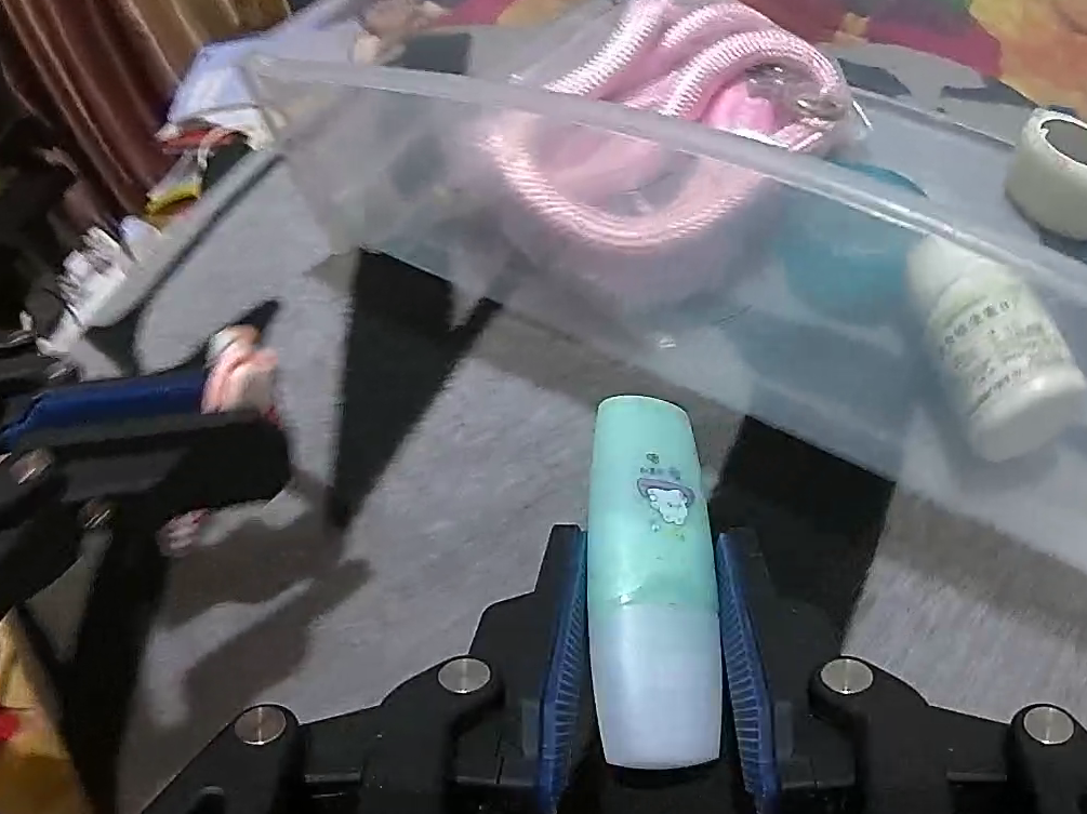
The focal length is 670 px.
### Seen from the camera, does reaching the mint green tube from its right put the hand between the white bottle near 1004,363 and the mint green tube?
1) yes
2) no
1

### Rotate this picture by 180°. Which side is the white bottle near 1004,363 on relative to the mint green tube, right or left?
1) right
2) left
2

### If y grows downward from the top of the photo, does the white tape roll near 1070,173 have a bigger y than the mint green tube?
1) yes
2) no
2

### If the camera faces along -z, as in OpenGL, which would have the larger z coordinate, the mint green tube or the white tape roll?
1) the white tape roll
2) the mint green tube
2

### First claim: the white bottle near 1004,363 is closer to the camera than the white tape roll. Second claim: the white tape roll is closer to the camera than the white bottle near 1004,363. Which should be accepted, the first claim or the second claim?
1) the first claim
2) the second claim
1

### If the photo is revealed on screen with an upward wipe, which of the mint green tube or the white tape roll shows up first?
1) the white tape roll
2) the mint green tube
2

